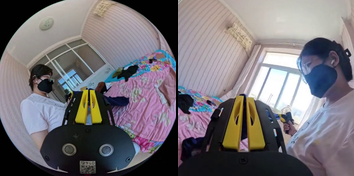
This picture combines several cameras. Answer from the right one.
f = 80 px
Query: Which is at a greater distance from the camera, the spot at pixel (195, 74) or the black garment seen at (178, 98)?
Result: the spot at pixel (195, 74)
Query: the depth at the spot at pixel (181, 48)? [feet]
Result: approx. 3.2 feet
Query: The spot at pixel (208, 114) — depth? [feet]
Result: approx. 2.9 feet
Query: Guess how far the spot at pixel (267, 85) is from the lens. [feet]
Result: approx. 8.1 feet
